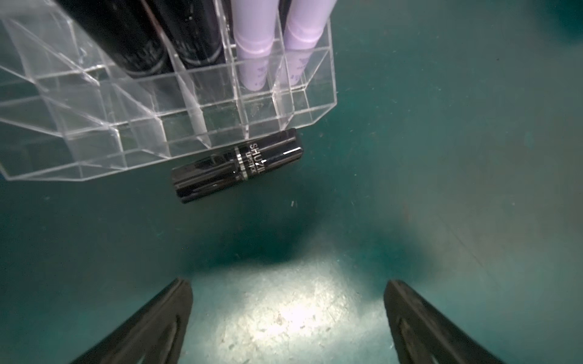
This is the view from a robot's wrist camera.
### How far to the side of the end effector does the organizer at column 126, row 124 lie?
Left 4 in.

